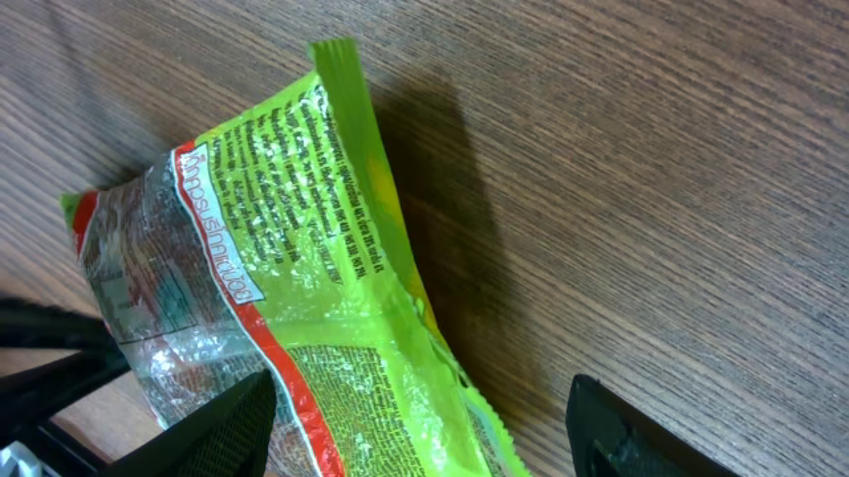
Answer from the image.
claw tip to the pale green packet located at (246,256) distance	6.7 cm.
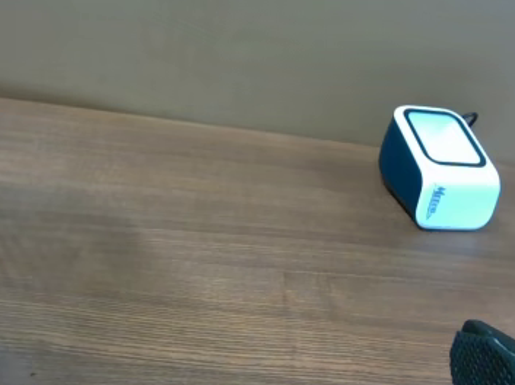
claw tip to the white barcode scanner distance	42.0 cm.
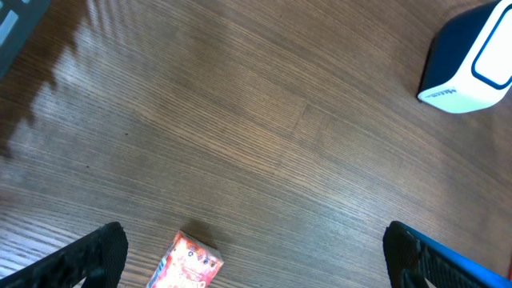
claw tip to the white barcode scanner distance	35.0 cm.
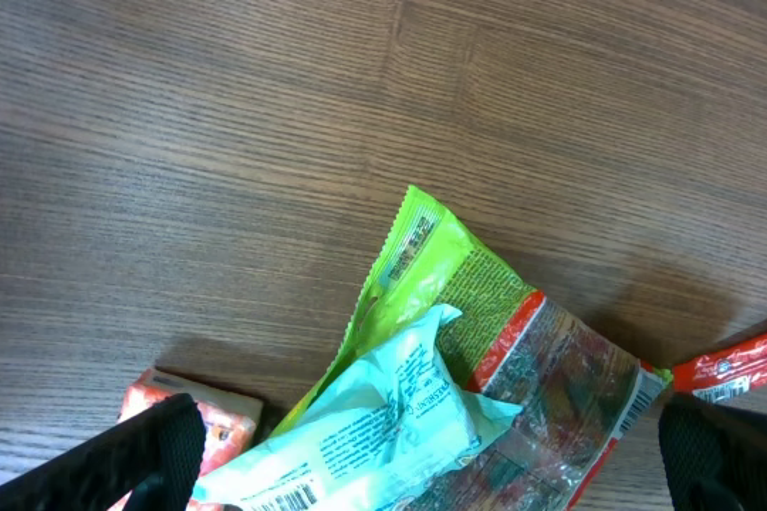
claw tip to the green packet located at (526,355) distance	13.4 cm.
